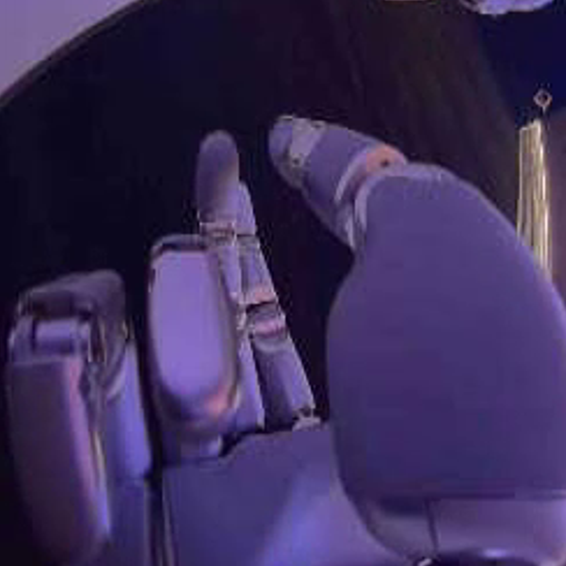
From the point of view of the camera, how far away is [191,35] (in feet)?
0.882

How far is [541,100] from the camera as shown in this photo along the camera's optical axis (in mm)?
1999

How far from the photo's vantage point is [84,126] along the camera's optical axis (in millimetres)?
214

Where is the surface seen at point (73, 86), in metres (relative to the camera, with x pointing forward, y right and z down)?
(0.203, -0.175, -0.121)

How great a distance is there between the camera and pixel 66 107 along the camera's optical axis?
0.663 ft

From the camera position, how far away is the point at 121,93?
231mm

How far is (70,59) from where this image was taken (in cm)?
19.7

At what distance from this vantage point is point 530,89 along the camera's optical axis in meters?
1.982

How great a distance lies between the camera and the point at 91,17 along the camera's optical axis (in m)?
0.187

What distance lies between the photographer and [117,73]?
22.5 cm
